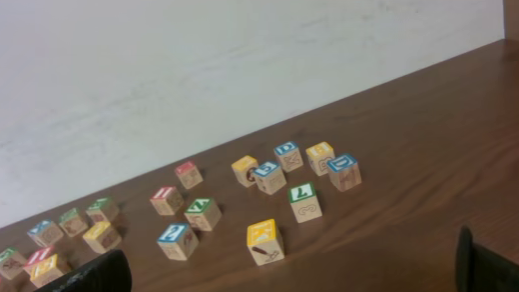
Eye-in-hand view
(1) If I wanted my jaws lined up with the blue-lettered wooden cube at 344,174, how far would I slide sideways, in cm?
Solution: For the blue-lettered wooden cube at 344,174: 6.7cm right.
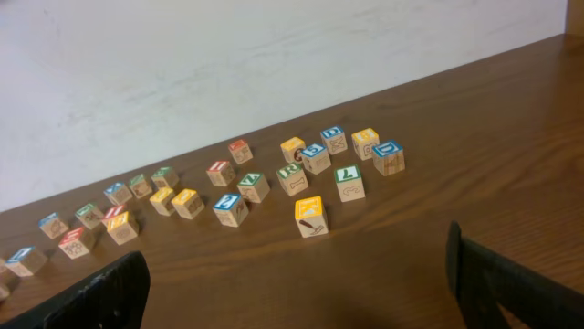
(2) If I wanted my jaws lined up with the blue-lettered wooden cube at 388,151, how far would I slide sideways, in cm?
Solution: For the blue-lettered wooden cube at 388,151: 12.2cm right.
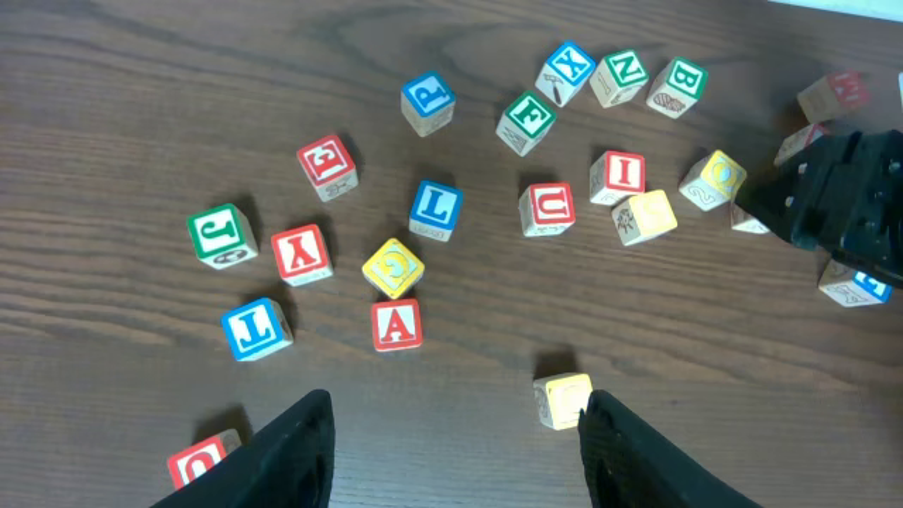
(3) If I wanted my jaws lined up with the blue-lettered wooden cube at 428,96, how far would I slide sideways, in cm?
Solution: For the blue-lettered wooden cube at 428,96: 1.9cm left.
